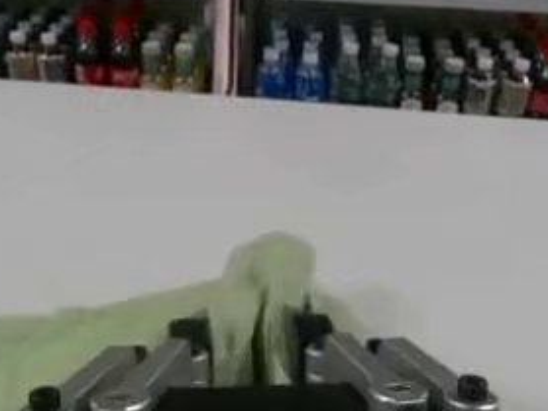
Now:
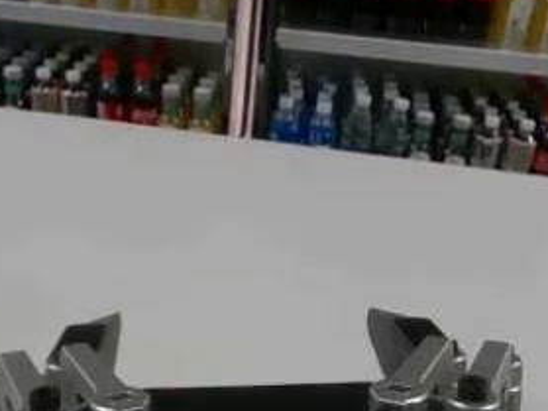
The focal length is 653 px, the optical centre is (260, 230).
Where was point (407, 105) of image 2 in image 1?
[396, 50]
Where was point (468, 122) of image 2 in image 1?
[460, 66]
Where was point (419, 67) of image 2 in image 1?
[407, 10]
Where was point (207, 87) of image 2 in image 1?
[188, 43]
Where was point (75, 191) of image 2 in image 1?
[36, 164]
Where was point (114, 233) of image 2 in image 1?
[77, 207]
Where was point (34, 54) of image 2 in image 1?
[7, 17]
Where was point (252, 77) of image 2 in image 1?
[234, 30]
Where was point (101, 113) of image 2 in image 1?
[80, 76]
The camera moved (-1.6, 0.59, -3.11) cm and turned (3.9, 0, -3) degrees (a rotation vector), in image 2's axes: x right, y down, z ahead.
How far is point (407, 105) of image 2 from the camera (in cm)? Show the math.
In image 1: (396, 50)
Lens distortion: small
Corrected for the turn = (396, 50) rotated by (-3.9, 0, 3) degrees = (402, 104)
Parallax in x = 402 − 407 = -5 px, too small to triangulate
Depth ≈ 139.0 cm
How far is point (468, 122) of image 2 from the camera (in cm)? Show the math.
In image 1: (460, 66)
Lens distortion: small
Corrected for the turn = (460, 66) rotated by (-3.9, 0, 3) degrees = (464, 123)
Parallax in x = 464 − 468 = -4 px, too small to triangulate
Depth ≈ 138.5 cm
